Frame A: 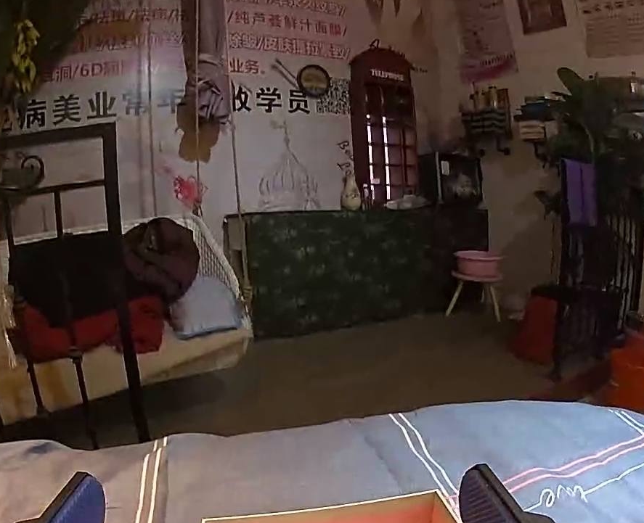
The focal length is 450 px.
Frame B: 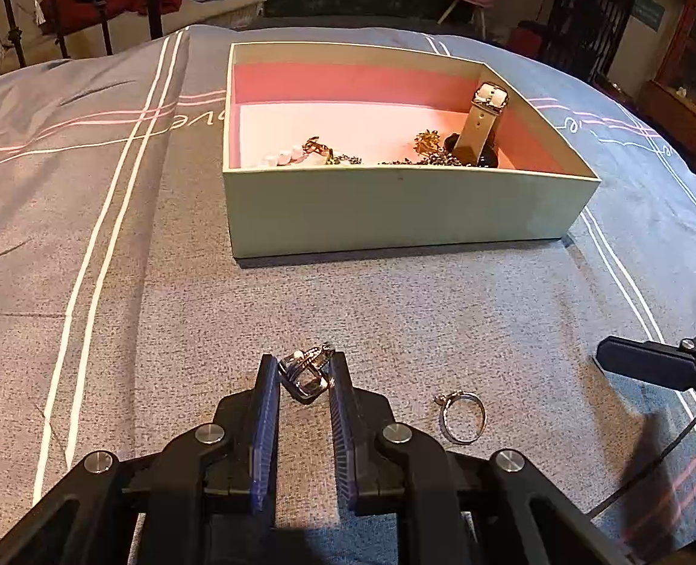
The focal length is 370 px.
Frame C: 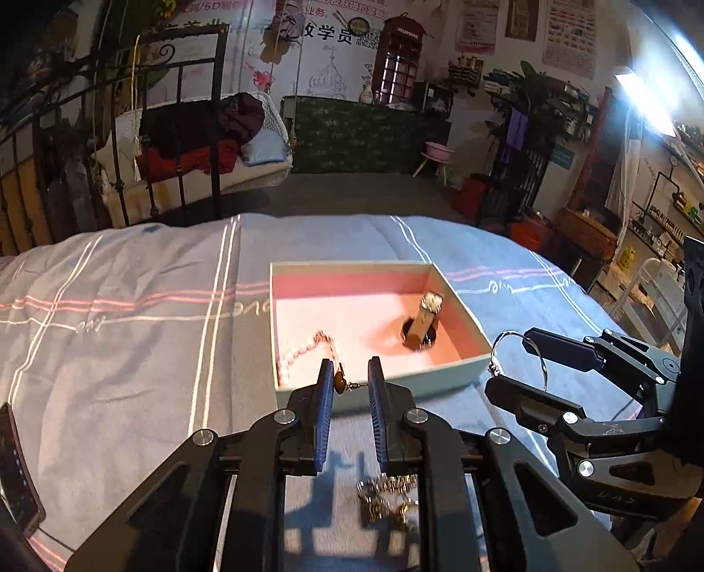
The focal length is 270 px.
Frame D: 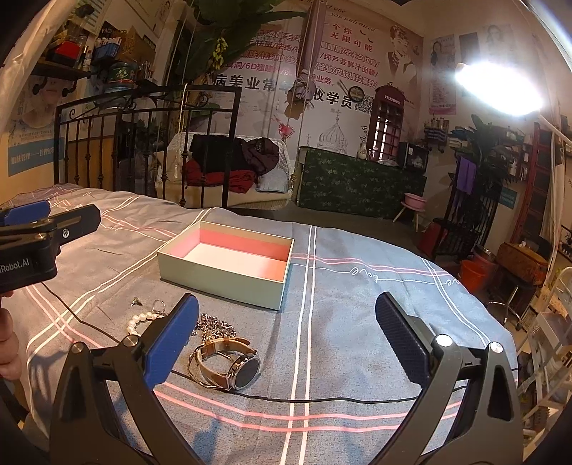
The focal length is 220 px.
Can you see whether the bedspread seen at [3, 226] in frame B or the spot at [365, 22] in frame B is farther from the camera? The spot at [365, 22] in frame B is deeper.
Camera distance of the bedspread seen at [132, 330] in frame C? It's 0.24 meters away.
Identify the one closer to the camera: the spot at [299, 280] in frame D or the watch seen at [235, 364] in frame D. The watch seen at [235, 364] in frame D, I think.
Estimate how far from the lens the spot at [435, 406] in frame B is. Maybe 0.13 meters.
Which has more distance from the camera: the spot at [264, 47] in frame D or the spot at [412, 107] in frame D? Farther: the spot at [412, 107] in frame D
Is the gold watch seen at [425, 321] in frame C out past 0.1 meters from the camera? yes
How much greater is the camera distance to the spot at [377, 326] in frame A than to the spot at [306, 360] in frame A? The spot at [377, 326] in frame A sits 0.57 meters further back.
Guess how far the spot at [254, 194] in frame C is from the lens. 1.80 meters, roughly.
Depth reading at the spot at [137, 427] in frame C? It's 0.16 meters away.
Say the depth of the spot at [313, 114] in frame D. Looks like 2.64 meters.
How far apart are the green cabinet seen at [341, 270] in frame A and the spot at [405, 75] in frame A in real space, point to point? roughly 1.77 meters
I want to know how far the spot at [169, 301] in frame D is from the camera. It's roughly 0.26 meters from the lens.
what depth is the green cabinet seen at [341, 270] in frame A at Maybe 2.73 meters.
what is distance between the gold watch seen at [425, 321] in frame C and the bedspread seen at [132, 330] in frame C 0.33 meters or so.
